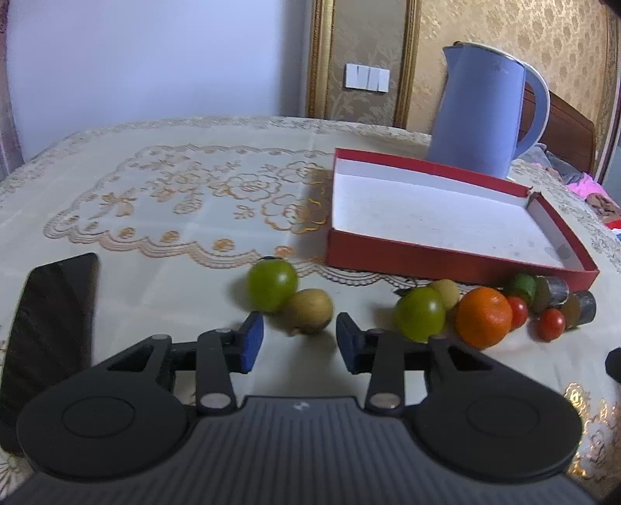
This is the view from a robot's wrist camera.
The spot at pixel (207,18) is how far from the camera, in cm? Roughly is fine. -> 72
